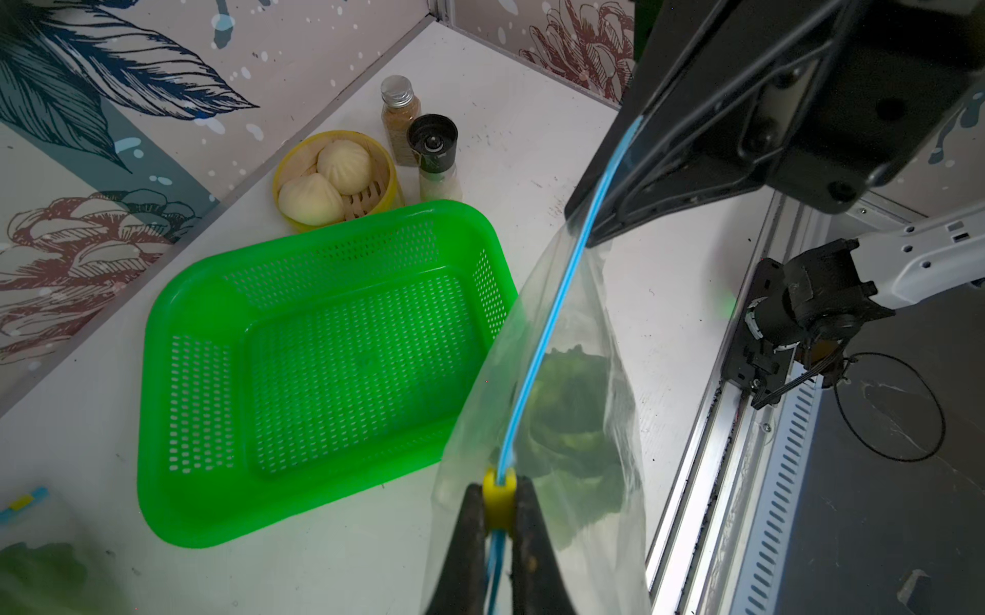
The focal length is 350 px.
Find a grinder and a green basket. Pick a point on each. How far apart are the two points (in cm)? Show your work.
Grinder: pixel (432, 144), depth ≈ 42.2 cm
Green basket: pixel (155, 383), depth ≈ 33.1 cm
Offset in the image plane ≈ 35.6 cm
Depth offset = 42.2 − 33.1 = 9.1 cm
Distance = √(offset in the image plane² + depth offset²) = √(35.6² + 9.1²) = 36.7 cm
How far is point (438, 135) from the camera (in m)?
0.426
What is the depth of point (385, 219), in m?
0.407
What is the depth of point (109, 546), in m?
0.364
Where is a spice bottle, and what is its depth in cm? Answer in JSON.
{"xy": [398, 114], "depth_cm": 48.0}
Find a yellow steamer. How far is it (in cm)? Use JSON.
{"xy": [391, 180], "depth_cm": 47.0}
